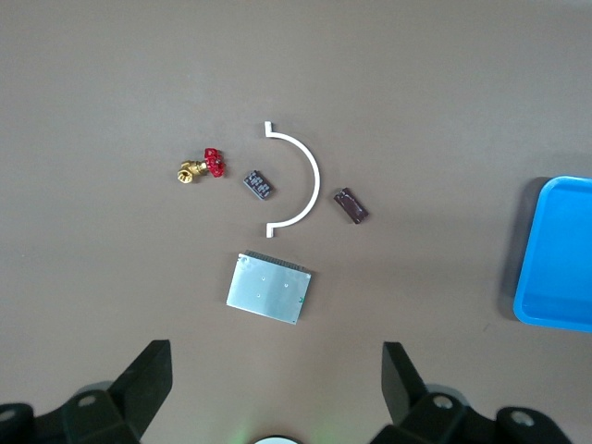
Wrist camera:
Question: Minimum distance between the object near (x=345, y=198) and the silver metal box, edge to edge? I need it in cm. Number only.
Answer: 12.0

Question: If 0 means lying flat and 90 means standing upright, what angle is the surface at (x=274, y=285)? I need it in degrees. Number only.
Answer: 0

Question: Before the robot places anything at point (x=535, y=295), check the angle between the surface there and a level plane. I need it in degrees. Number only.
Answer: 1

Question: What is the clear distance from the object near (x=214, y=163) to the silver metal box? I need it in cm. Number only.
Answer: 13.4

